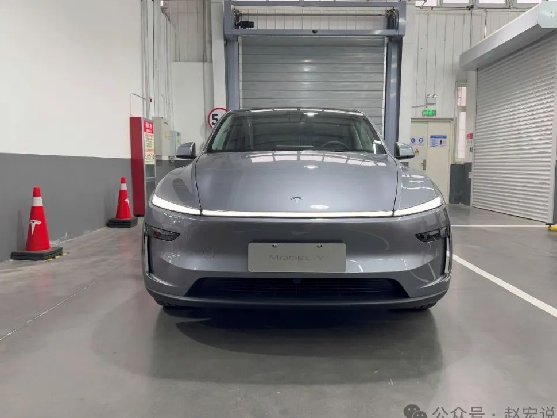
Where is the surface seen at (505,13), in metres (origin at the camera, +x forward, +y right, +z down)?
(10.30, 5.45, -4.69)

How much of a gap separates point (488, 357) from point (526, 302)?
1035 millimetres

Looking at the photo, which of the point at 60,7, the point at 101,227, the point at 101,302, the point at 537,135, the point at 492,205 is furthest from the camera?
the point at 492,205

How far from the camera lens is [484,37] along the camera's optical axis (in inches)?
407

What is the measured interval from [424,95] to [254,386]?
10124 mm

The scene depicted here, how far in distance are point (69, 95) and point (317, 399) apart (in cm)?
489

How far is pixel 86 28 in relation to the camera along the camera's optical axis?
5.62m

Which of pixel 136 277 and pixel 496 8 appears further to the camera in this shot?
pixel 496 8

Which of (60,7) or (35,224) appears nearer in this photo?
(35,224)

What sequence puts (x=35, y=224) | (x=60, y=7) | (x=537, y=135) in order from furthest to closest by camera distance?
1. (x=537, y=135)
2. (x=60, y=7)
3. (x=35, y=224)

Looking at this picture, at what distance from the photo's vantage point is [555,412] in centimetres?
159

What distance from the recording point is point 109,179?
6.29 metres

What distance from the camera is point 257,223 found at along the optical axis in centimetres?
185

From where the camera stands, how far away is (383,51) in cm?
972

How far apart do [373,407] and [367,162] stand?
1.28 metres

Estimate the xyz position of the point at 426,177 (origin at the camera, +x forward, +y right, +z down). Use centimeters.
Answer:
(229, 79, -17)

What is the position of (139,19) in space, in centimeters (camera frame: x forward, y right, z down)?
(770, -246, -337)

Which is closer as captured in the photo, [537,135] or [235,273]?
[235,273]

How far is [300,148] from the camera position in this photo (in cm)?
278

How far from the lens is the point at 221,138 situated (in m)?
3.01

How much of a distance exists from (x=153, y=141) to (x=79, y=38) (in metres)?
2.51

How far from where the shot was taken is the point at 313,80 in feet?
32.1

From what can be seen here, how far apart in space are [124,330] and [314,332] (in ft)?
3.38
